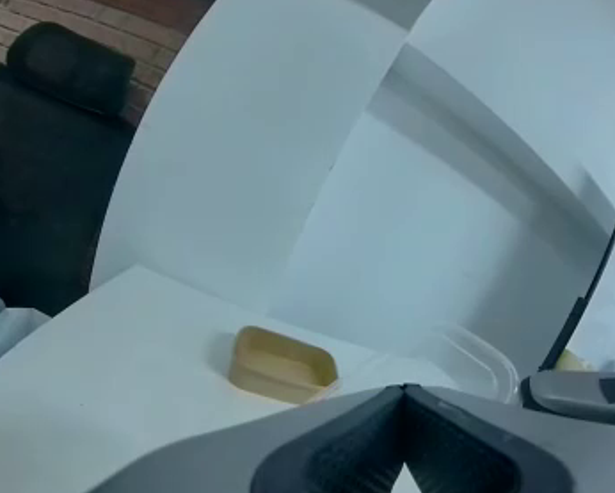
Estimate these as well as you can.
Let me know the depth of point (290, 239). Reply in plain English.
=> Somewhere near 57.5 cm.
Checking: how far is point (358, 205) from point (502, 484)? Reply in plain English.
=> I'd say 73.3 cm.
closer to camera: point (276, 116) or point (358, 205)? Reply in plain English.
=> The nearer one is point (276, 116).
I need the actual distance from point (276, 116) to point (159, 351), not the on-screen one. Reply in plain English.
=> Somewhere around 45.4 cm.
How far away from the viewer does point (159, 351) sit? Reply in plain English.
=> Depth: 36.7 cm.
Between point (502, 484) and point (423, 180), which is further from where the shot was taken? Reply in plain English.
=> Point (423, 180) is the farther one.
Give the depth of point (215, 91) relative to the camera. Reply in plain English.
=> About 51.9 cm.
